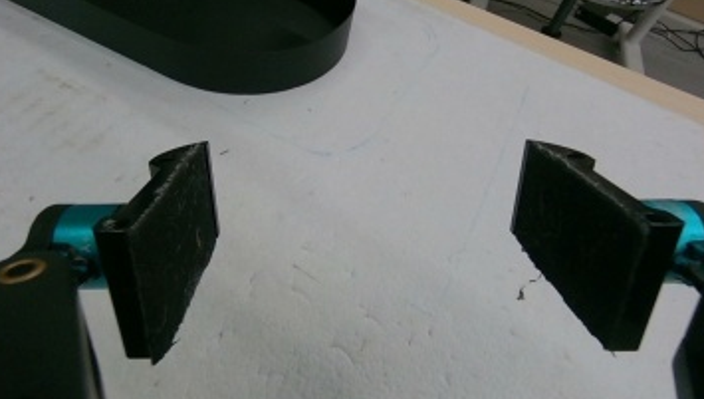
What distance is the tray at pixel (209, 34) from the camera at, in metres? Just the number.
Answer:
0.287
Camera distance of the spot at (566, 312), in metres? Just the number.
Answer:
0.205
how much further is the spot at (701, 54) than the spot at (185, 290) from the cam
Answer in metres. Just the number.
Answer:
1.693
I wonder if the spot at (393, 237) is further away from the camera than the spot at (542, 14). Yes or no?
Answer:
No
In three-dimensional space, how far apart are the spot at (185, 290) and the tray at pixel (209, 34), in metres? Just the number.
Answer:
0.244
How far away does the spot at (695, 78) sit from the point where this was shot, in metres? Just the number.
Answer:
1.659
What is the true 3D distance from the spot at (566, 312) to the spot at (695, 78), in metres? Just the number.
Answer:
1.940
